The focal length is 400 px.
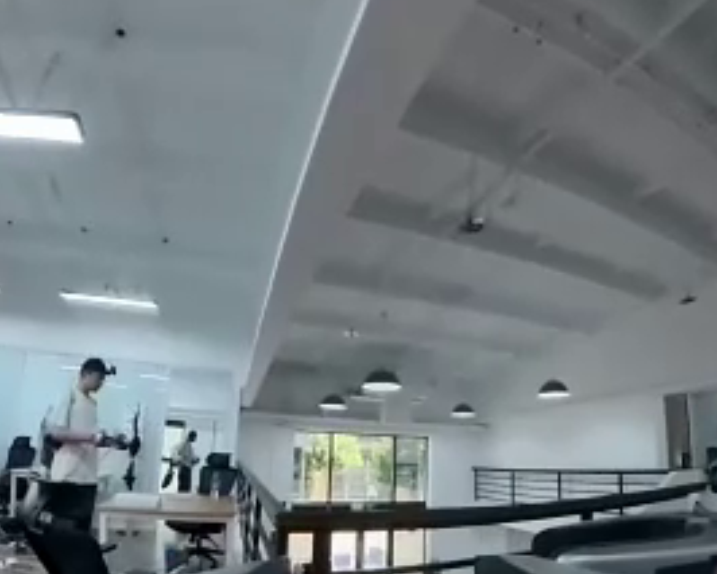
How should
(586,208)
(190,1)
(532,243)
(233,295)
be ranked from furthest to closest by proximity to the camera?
(233,295), (532,243), (586,208), (190,1)

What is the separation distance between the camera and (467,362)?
7.26 meters

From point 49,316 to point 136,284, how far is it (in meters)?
1.36

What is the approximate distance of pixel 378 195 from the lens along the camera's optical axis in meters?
4.11

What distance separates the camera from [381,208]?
413.6 centimetres

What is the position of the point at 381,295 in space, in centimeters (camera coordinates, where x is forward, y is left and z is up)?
(561.1, -31.3, -10.4)

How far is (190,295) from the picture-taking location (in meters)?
5.84

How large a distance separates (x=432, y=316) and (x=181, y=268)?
12.412ft

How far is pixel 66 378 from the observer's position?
197.73 inches

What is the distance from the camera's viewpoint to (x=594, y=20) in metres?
1.83

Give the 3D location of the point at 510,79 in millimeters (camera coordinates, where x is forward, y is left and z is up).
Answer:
(2546, -983, 1411)

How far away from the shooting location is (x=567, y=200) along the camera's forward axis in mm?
3757

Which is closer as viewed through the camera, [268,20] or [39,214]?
[268,20]

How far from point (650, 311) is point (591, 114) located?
4.37 m

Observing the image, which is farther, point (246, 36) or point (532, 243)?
point (532, 243)

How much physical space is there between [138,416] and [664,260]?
7283mm

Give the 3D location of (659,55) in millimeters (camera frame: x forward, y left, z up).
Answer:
(1927, -1685, 1419)

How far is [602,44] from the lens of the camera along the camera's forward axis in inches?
75.51

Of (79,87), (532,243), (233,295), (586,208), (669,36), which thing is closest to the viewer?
(669,36)

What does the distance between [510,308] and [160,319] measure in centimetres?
520.2

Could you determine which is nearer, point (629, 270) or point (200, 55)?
point (200, 55)

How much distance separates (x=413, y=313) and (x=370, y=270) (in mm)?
1241

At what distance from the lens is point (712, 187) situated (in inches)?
121.22
